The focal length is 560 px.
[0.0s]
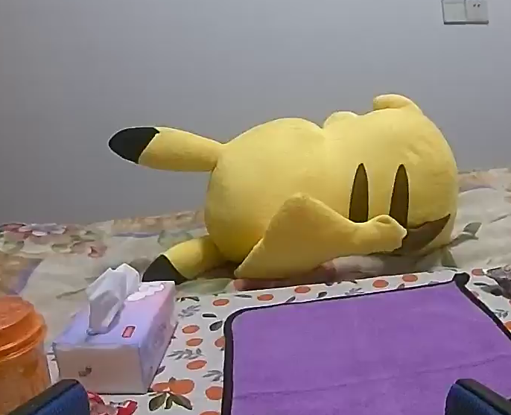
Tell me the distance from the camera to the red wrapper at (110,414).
roughly 46.2 centimeters
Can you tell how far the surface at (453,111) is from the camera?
roughly 187.8 centimeters
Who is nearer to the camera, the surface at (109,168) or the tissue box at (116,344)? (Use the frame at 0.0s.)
the tissue box at (116,344)
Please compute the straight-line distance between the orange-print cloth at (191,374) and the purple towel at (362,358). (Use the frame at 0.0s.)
roughly 17.4 centimeters
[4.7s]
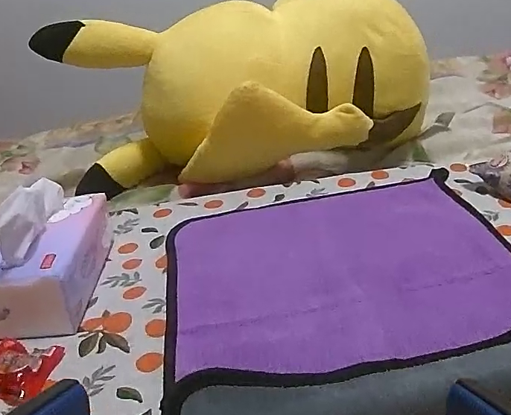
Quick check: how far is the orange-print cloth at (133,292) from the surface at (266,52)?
roughly 36.5 centimeters
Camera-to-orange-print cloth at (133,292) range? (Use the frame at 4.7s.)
roughly 47.4 centimeters
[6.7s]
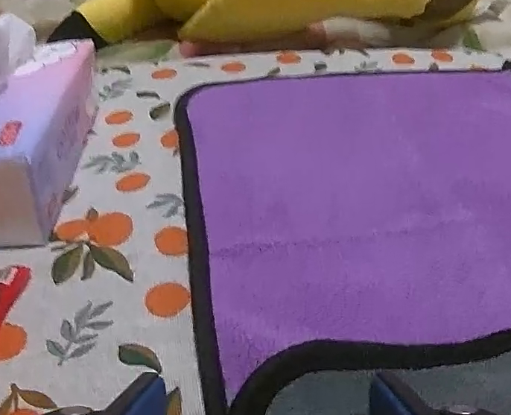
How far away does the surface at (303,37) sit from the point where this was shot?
roughly 53.9 centimeters
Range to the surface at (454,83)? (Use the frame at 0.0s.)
roughly 185.4 centimeters
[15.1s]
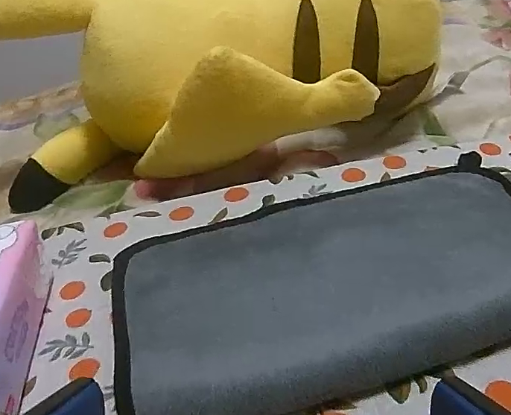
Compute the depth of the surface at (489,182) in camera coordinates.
roughly 42.1 centimeters
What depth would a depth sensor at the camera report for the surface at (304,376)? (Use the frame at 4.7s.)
roughly 32.3 centimeters
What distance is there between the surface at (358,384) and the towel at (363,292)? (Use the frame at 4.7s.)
roughly 11.9 centimeters
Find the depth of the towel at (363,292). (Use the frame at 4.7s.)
roughly 42.3 centimeters
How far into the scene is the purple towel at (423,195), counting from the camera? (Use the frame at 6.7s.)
roughly 30.6 centimeters
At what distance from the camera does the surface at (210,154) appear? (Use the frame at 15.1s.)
roughly 50.6 centimeters
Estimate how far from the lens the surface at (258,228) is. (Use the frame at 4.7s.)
roughly 54.8 centimeters
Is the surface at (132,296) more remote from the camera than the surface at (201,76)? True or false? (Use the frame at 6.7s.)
false
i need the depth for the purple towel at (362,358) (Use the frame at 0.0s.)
roughly 53.0 centimeters
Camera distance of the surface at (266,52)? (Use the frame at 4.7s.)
roughly 68.7 centimeters
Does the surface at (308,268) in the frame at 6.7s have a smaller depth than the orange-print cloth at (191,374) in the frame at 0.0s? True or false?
true
